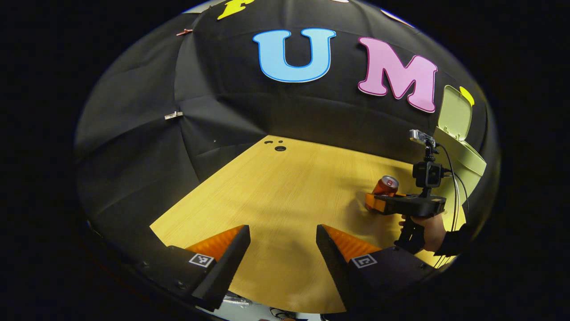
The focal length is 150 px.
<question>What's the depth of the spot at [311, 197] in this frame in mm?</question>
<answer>I'd say 403 mm.</answer>
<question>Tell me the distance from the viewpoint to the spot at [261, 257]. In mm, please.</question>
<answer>Close to 230 mm.</answer>
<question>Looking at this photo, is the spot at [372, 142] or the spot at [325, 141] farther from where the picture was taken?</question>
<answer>My answer is the spot at [325, 141].</answer>
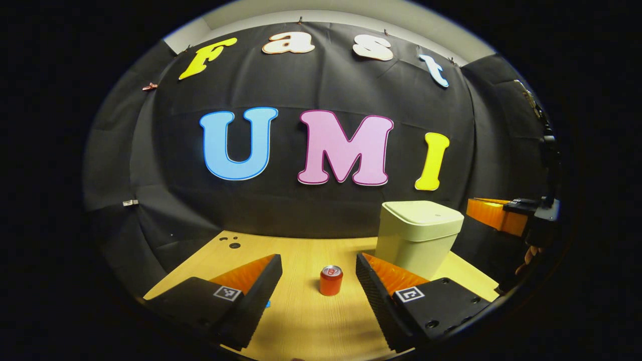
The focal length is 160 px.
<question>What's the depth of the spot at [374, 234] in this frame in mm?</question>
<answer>I'd say 731 mm.</answer>
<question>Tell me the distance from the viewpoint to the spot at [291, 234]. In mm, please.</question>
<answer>Close to 701 mm.</answer>
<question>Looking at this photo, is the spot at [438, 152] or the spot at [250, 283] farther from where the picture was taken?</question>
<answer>My answer is the spot at [438, 152].</answer>
